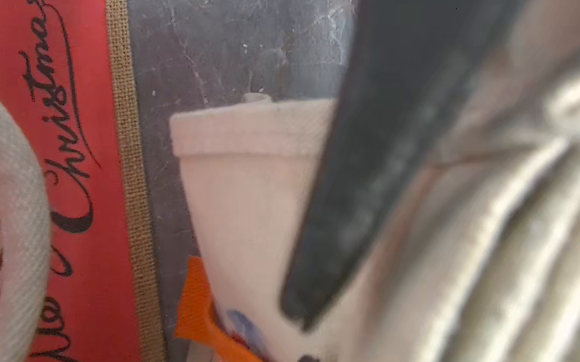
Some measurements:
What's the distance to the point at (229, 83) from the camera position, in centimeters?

27.0 cm from the camera.

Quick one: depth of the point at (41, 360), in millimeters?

The depth is 225 mm.

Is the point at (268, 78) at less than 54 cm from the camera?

Yes.

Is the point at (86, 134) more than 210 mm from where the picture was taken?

Yes.

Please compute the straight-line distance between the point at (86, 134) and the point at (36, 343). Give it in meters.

approx 0.101 m

